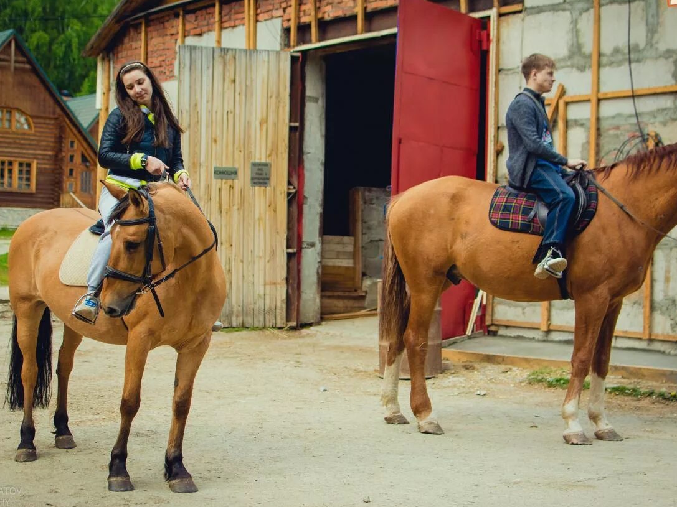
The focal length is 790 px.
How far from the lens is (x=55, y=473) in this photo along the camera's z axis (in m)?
4.62

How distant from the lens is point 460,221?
249 inches

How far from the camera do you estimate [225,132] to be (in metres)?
11.6

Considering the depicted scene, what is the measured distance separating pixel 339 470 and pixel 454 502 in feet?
2.92

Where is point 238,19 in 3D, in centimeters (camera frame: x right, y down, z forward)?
(-160, -374, 1257)

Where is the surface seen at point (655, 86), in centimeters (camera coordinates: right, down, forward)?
(342, -181, 857)

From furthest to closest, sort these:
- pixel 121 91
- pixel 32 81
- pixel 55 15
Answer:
1. pixel 55 15
2. pixel 32 81
3. pixel 121 91

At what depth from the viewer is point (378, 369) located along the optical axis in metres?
8.67

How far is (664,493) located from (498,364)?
14.2 feet

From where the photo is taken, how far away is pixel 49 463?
4856 millimetres

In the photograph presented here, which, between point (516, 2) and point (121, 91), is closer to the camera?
point (121, 91)

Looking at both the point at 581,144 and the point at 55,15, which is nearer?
the point at 581,144

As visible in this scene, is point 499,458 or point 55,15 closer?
point 499,458

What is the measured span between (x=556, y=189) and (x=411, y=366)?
5.86ft

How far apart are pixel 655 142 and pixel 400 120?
2729 mm

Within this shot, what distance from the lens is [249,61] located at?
11.6 meters

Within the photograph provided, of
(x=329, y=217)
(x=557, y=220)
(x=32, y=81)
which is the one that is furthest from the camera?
(x=32, y=81)

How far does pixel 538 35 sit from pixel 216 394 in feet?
18.4

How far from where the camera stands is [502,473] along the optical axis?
4.84 metres

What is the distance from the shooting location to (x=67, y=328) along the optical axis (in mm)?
5499

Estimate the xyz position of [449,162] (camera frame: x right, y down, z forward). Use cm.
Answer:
(136, -112, 968)

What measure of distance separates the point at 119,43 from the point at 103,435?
34.6 ft

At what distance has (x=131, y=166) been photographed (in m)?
4.64
